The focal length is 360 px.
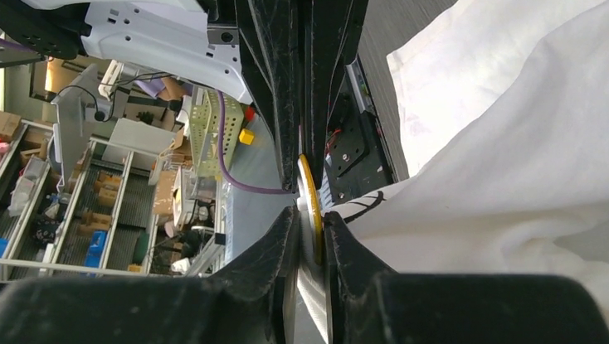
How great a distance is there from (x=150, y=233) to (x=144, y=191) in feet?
2.934

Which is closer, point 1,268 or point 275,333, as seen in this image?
point 275,333

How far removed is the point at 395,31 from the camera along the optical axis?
1.616 ft

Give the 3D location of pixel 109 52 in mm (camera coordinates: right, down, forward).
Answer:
(-212, -130, 398)

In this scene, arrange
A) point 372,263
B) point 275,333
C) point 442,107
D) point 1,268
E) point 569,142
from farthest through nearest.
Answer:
point 1,268 > point 442,107 > point 569,142 > point 372,263 > point 275,333

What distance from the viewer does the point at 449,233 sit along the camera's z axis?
0.717 ft

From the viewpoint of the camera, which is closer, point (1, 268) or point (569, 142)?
point (569, 142)

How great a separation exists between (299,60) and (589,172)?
0.194m

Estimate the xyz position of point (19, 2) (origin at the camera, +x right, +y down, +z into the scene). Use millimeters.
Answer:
(-255, -151, 330)

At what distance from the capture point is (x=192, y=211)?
285.7 cm

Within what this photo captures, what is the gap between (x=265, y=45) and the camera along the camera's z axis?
0.132 m

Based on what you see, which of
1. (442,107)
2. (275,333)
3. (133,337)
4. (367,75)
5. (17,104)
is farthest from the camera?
(17,104)

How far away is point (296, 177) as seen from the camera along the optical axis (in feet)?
0.462

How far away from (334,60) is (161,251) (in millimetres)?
3504

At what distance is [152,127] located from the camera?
4.339 m

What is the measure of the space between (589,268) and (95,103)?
97.0 centimetres

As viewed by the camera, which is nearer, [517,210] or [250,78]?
[250,78]

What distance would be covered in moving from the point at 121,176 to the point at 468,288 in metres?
4.621

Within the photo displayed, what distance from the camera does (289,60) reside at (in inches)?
5.22

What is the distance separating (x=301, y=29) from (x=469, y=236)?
0.544 ft

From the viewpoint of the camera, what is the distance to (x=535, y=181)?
218 mm

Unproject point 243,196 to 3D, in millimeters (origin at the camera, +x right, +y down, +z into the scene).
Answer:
(-139, 57, 828)

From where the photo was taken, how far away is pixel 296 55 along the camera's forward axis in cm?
13.3
